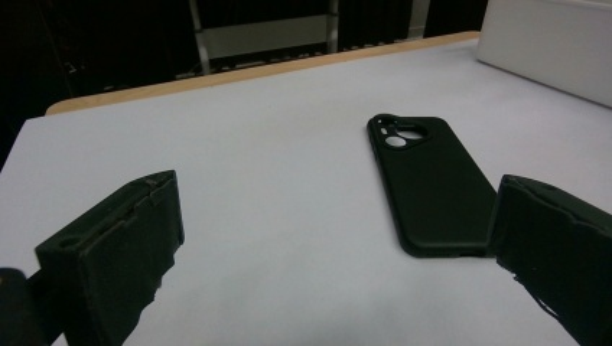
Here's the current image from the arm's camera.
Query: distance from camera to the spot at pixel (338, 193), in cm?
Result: I'd estimate 23.5 centimeters.
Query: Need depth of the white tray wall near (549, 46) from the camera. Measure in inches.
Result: Its depth is about 14.5 inches.
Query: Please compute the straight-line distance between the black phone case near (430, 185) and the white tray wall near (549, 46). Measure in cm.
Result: It's about 29.0 centimeters.
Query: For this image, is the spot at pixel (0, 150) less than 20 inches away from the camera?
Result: No
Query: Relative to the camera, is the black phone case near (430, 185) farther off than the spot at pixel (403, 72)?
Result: No
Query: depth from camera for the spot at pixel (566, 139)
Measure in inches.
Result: 11.5 inches or so.
